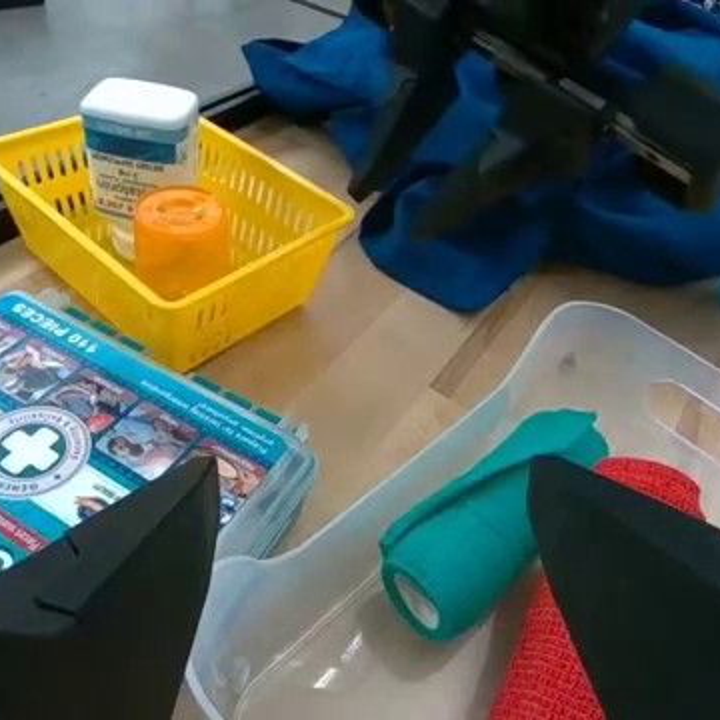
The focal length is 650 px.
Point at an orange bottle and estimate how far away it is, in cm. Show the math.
Location: (179, 219)
Edges: (135, 243), (229, 243)
Span in pixels = 229 - 135 = 94 px
True span ≈ 3.8 cm
Depth = focal length * true span / span in pixels = 650 * 3.8 / 94 = 26.3 cm
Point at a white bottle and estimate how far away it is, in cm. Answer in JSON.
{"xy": [139, 113], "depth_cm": 28.2}
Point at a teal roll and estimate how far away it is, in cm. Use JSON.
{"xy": [459, 547], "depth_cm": 20.3}
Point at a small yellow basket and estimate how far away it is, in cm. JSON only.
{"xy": [289, 219], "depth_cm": 33.0}
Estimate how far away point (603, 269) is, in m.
0.39
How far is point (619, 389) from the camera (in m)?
0.32
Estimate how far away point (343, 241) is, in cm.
37.9
